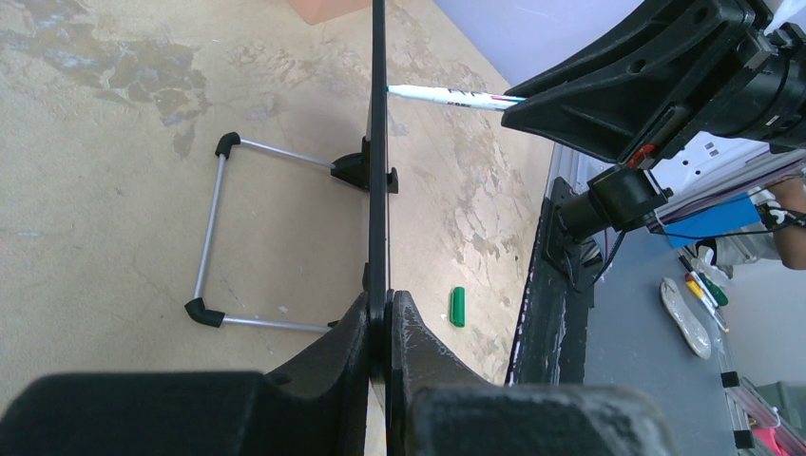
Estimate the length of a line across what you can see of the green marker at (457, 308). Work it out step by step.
True span ≈ 4.1 cm
Endpoints: (457, 287), (457, 326)
Apparent span = 326 − 287 = 39 px
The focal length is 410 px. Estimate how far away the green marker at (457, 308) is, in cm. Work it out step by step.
Depth = focal length × true span / apparent span = 410 × 4.1 / 39 = 43.1 cm
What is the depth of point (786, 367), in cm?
131.3
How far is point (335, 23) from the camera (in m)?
0.505
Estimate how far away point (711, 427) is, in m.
0.667
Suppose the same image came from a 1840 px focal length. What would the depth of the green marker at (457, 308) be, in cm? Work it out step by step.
Depth = focal length × true span / apparent span = 1840 × 4.1 / 39 = 193.4 cm
